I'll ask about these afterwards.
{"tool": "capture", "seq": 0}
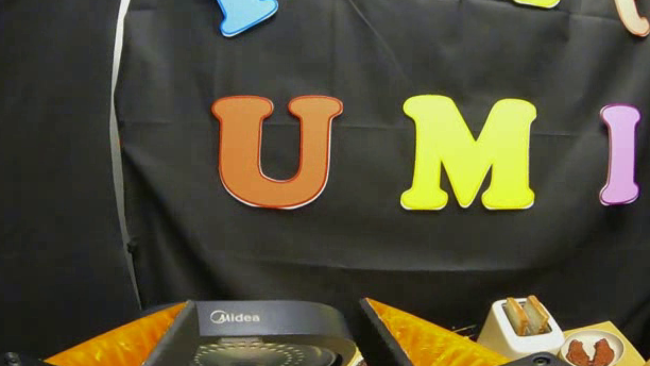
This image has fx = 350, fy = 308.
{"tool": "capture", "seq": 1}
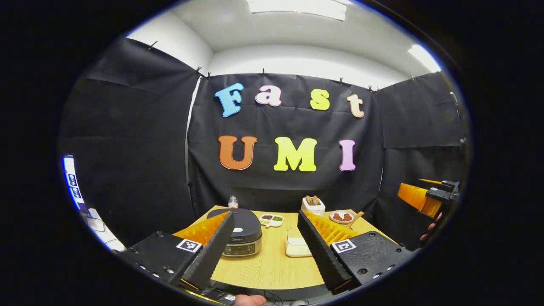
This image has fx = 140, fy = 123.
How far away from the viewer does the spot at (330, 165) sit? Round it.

In camera coordinates, the spot at (330, 165) has a depth of 100 cm.

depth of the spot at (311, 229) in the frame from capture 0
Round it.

The distance between the lens and the spot at (311, 229) in the frame from capture 0 is 77 cm.

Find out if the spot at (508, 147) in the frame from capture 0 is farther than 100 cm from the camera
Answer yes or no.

no

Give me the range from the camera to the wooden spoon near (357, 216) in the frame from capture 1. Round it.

Seen from the camera, the wooden spoon near (357, 216) in the frame from capture 1 lies at a depth of 46 cm.

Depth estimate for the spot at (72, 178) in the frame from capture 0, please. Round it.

The estimated depth of the spot at (72, 178) in the frame from capture 0 from the camera is 62 cm.

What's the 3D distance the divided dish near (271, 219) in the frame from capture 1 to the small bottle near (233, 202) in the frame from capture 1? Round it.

The divided dish near (271, 219) in the frame from capture 1 and the small bottle near (233, 202) in the frame from capture 1 are 27 cm apart.

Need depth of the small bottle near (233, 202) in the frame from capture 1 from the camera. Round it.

As far as I can tell, the small bottle near (233, 202) in the frame from capture 1 is 72 cm from the camera.

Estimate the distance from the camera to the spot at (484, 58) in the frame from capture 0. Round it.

The depth of the spot at (484, 58) in the frame from capture 0 is 68 cm.

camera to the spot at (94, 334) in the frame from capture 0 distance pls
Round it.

The distance between the lens and the spot at (94, 334) in the frame from capture 0 is 66 cm.

